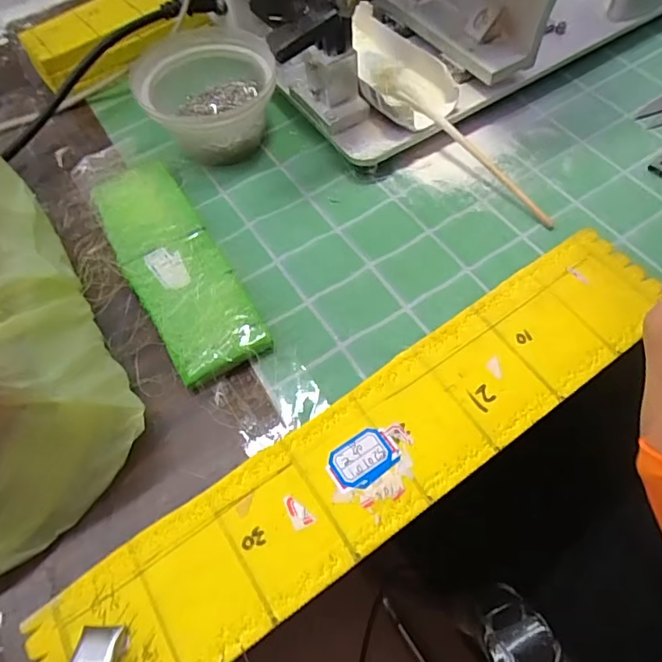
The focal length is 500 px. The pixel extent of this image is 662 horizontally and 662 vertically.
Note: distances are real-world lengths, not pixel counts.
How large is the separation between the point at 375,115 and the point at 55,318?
0.828 ft

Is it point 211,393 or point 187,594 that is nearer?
point 187,594

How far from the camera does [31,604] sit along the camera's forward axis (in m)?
0.238

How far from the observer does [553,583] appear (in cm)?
32.2

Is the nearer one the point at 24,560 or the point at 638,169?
the point at 24,560

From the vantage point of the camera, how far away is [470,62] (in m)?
0.356

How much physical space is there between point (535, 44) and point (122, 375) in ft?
1.125

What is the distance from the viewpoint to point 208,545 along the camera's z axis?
222 mm

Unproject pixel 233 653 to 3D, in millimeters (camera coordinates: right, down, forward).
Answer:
(-39, 130, 201)

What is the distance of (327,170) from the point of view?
1.200 ft

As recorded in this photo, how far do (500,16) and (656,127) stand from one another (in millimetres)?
139

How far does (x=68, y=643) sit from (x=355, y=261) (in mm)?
246

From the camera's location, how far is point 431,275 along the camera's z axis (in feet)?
1.039

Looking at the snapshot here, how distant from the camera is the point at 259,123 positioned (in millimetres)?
369

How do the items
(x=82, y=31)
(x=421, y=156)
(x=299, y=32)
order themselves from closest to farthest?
(x=299, y=32) → (x=421, y=156) → (x=82, y=31)

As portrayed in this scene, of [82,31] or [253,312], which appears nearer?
[253,312]

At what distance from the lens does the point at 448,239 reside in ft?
1.077

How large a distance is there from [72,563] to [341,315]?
192 mm

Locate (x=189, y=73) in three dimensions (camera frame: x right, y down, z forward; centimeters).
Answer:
(-11.3, -20.4, 39.6)

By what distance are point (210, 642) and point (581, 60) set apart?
46.0 centimetres

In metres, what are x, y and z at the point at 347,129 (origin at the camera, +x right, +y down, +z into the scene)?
(0.011, -0.143, 0.353)

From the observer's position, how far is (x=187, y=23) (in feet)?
1.351

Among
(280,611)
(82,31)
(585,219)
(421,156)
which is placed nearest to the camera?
(280,611)
